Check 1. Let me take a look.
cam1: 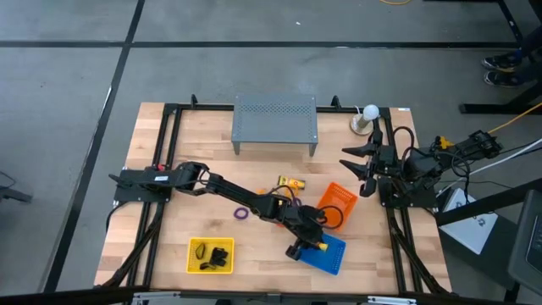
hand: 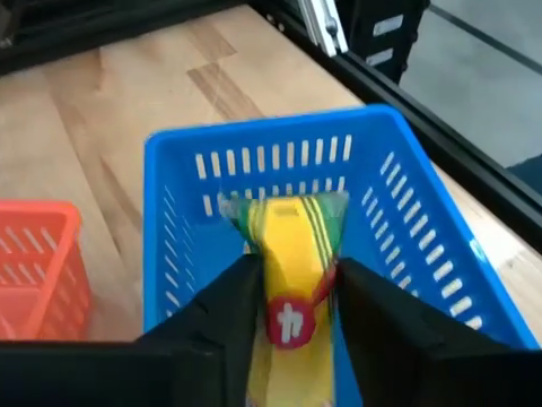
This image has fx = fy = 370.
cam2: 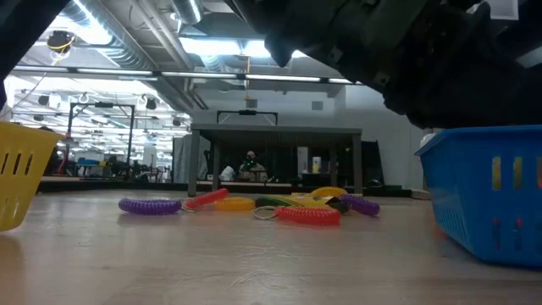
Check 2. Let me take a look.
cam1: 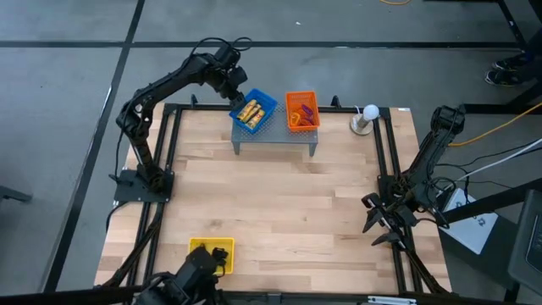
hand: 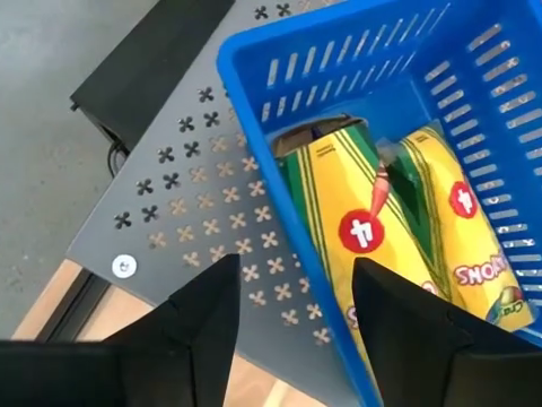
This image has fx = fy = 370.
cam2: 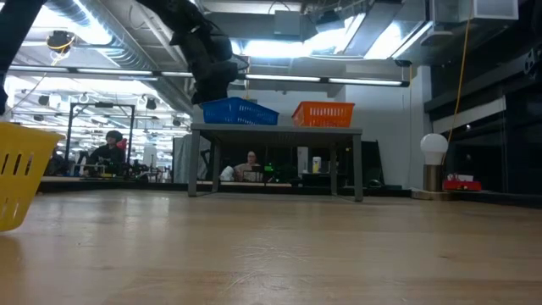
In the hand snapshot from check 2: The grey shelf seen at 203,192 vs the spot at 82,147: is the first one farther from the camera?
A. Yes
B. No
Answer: B.
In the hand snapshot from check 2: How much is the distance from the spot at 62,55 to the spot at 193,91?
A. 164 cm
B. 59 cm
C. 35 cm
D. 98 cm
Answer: D.
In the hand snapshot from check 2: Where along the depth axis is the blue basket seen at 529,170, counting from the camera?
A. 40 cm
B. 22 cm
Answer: B.
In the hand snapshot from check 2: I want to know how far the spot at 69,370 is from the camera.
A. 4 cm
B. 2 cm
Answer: A.
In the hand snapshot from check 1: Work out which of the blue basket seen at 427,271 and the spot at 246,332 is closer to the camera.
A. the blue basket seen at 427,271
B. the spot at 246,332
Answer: B.
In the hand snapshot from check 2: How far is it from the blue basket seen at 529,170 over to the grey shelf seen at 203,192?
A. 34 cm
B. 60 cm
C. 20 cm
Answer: C.
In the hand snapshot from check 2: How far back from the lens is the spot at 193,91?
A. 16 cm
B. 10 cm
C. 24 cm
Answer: C.
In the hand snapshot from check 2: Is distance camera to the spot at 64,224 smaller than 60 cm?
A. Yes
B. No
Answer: B.
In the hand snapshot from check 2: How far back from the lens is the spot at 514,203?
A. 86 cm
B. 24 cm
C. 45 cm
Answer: B.
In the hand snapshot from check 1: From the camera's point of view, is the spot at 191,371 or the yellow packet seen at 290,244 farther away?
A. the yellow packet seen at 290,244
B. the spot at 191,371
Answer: A.
